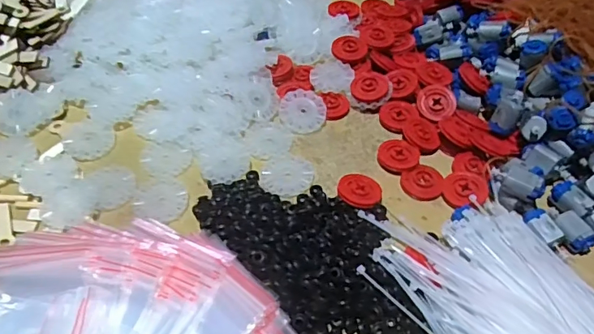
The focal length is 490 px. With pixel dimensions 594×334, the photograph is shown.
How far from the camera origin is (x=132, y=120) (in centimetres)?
41.0

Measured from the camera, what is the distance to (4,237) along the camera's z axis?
0.33 meters

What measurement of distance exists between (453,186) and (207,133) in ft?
0.64

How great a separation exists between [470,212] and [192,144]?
214mm

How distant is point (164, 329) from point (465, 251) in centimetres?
19.4

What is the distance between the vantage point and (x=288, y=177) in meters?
0.38

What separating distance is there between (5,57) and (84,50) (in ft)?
0.21

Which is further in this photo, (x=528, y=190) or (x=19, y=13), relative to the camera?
(x=19, y=13)

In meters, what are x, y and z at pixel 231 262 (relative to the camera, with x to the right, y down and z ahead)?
(-0.041, 0.059, 0.307)

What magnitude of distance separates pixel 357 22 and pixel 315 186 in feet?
0.70

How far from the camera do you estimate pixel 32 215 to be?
349 millimetres

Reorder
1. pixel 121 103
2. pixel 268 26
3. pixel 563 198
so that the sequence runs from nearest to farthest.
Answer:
pixel 563 198 → pixel 121 103 → pixel 268 26

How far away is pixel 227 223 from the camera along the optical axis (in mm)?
341

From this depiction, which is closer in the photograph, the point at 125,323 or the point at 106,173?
the point at 125,323

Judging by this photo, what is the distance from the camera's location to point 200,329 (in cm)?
28.9

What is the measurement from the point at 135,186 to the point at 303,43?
20.5 centimetres

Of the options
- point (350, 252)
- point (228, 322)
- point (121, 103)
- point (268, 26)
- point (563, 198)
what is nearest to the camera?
point (228, 322)

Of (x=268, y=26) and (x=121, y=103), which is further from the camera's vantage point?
(x=268, y=26)

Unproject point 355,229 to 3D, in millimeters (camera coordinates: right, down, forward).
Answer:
(40, 43, 337)

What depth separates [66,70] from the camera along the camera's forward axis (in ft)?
1.42

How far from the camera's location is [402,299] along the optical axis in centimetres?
29.8

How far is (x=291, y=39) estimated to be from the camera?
1.513ft

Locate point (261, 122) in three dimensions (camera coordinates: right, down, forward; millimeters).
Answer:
(-30, -37, 411)
